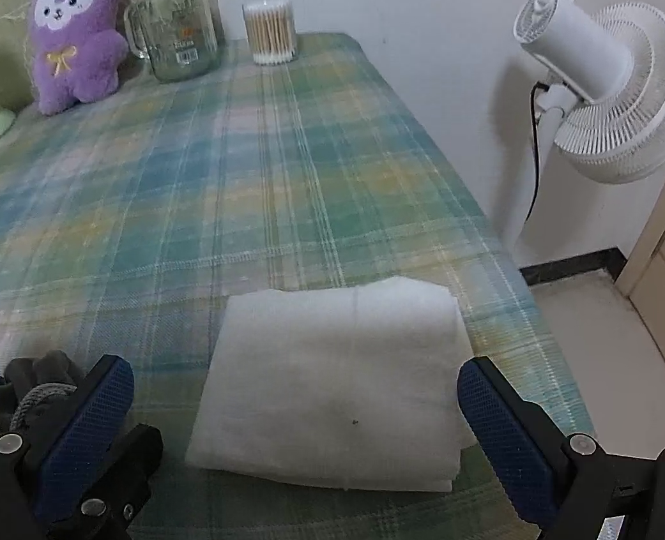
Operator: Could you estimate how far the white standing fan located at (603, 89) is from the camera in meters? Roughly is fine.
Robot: Around 0.39 m.
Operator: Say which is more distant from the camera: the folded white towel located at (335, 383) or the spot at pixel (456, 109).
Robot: The spot at pixel (456, 109).
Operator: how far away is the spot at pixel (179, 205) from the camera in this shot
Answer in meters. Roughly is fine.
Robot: Around 0.23 m.
